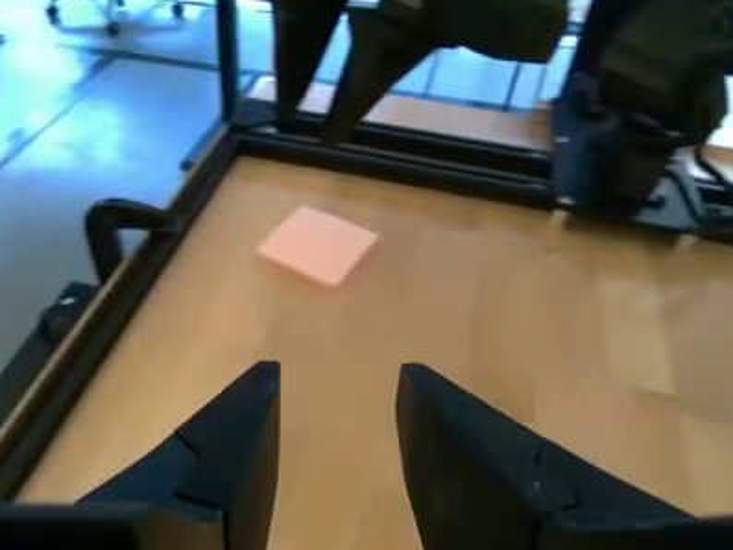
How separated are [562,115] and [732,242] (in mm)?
199

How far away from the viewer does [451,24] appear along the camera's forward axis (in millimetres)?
240

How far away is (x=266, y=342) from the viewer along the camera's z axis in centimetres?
42.3

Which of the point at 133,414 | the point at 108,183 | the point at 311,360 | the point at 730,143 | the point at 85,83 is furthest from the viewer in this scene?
the point at 85,83

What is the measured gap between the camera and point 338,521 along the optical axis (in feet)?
1.10

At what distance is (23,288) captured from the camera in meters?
1.50

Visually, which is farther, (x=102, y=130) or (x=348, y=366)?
(x=102, y=130)

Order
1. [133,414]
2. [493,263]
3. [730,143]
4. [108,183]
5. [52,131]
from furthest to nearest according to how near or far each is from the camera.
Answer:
[52,131], [108,183], [730,143], [493,263], [133,414]

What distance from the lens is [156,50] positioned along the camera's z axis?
261.8cm

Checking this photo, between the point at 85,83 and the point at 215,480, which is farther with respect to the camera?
the point at 85,83

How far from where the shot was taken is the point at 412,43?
10.63 inches

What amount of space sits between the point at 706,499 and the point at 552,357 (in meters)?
0.12

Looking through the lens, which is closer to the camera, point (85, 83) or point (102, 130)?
point (102, 130)

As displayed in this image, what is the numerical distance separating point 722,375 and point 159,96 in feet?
7.53

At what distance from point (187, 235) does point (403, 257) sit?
0.600 ft

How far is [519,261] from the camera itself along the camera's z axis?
1.705 ft

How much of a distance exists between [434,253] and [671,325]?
0.18 metres

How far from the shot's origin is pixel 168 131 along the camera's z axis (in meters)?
2.15

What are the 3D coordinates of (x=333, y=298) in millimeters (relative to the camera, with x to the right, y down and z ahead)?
(-27, 18, 463)

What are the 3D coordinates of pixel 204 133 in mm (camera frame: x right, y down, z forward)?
(-601, -521, 2155)

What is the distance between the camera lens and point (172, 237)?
47.5 cm

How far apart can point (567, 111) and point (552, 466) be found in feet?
2.11

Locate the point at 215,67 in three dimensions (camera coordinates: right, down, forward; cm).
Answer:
(-66.1, -90.2, 254.7)
